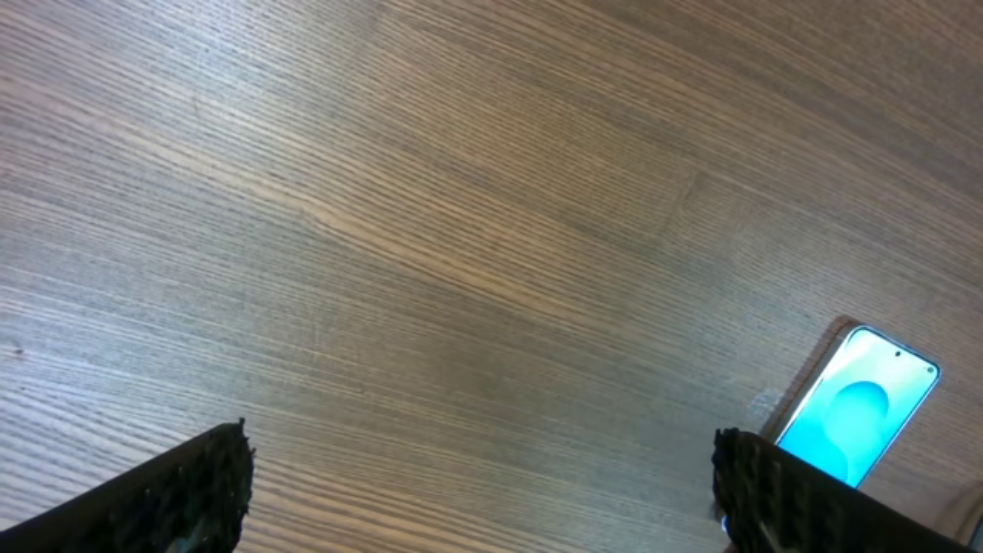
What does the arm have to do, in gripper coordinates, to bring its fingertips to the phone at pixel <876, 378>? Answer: 22.1 cm to the right, then 10.4 cm down, then 15.9 cm forward
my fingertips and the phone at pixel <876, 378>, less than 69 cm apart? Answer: yes
